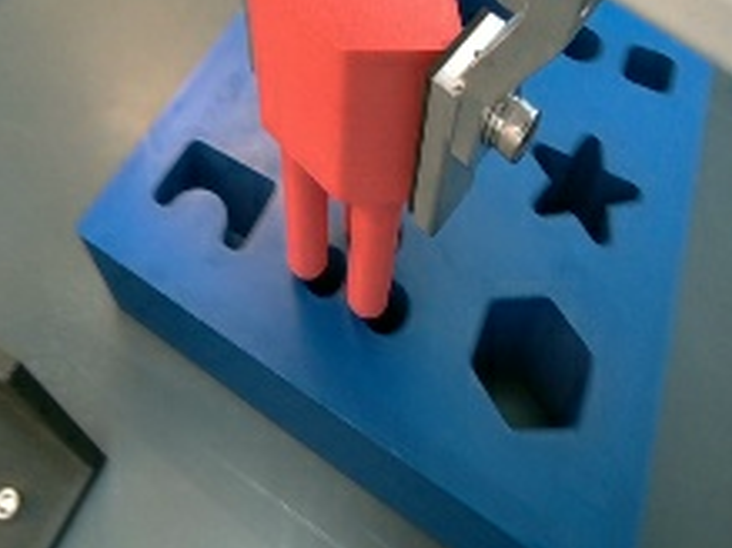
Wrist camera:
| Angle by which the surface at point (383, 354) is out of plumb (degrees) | 90 |
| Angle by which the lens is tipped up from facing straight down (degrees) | 31 |
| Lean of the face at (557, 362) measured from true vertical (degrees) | 1 |
